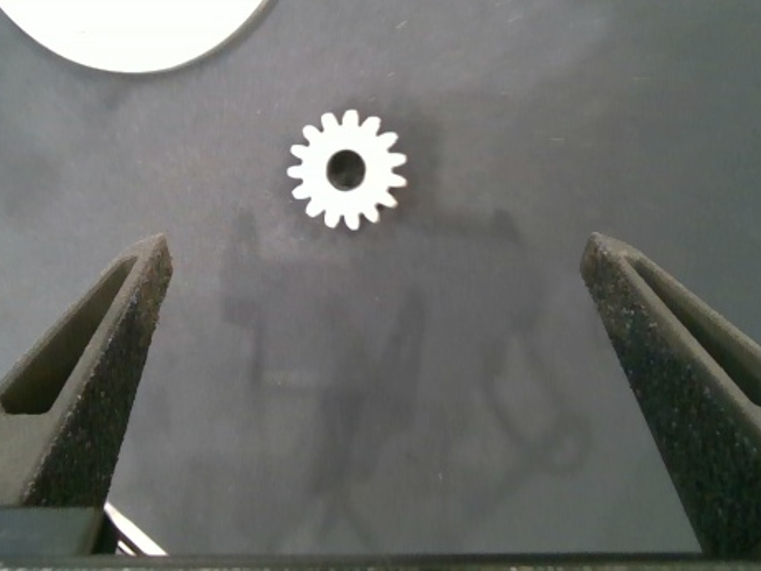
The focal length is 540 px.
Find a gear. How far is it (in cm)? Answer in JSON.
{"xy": [346, 176], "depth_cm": 20.8}
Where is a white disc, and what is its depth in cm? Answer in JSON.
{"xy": [127, 25], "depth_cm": 20.2}
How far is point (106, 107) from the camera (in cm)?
22.1
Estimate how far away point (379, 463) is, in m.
0.25
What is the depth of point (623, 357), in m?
0.11
